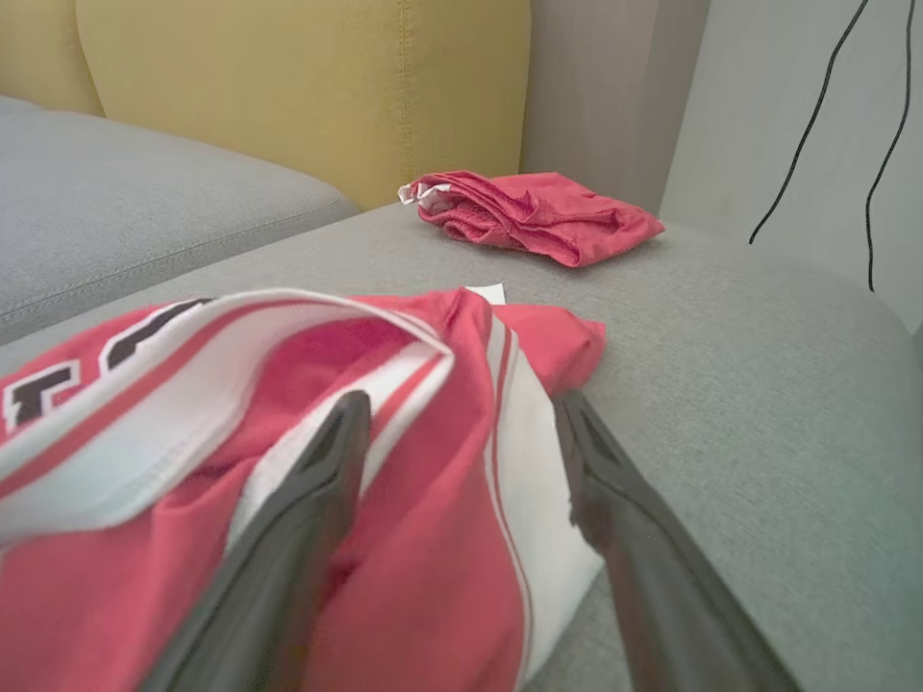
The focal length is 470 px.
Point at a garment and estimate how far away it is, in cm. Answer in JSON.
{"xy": [530, 212], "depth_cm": 34.1}
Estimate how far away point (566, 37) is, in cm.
71.7
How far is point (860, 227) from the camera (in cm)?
77.9
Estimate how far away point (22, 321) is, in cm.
39.9
